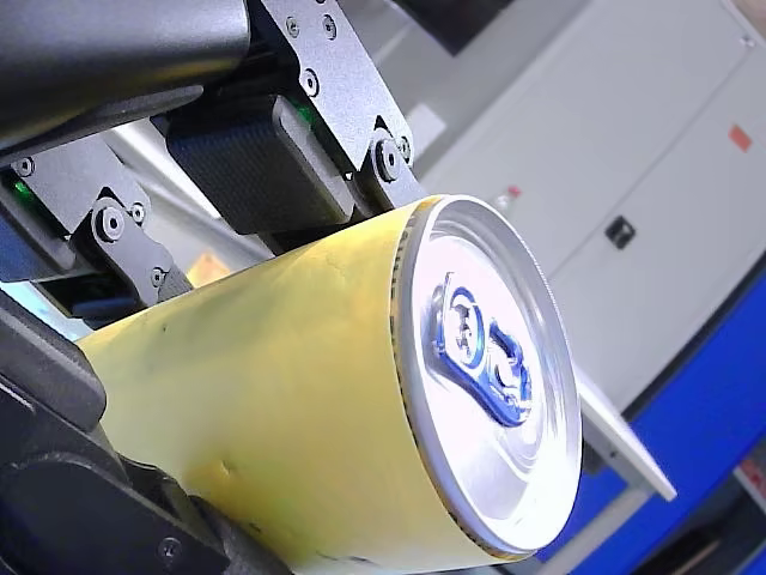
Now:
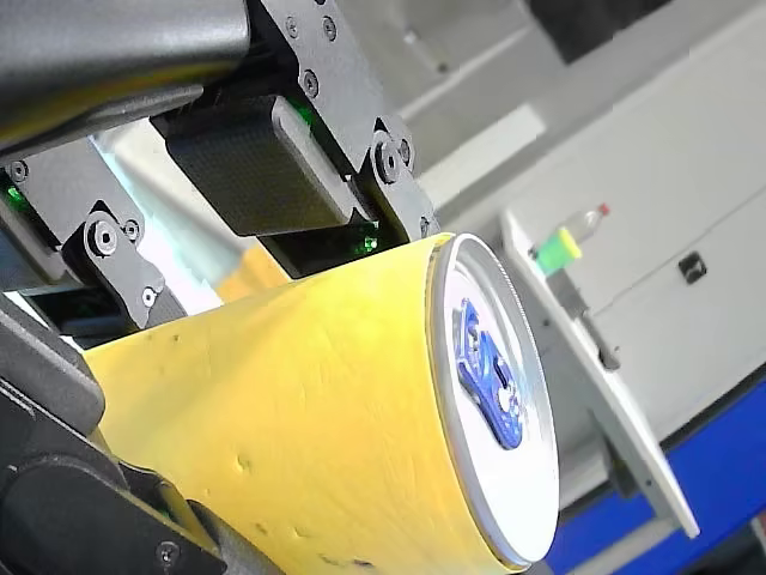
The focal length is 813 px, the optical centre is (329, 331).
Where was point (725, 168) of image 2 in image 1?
[635, 125]
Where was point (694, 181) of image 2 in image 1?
[606, 145]
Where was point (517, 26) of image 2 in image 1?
[399, 27]
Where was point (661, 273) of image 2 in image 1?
[588, 244]
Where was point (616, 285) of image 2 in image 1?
[545, 266]
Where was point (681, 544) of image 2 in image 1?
[659, 509]
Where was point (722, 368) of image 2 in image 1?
[670, 326]
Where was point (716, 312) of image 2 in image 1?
[653, 271]
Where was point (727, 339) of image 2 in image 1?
[669, 296]
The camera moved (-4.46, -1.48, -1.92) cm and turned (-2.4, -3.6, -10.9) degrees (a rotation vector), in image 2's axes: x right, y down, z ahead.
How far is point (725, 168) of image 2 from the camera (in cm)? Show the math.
In image 1: (635, 125)
Lens distortion: too large to triangulate
Estimated depth ≈ 211.1 cm
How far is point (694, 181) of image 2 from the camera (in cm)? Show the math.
In image 1: (606, 145)
Lens distortion: too large to triangulate
Estimated depth ≈ 214.9 cm
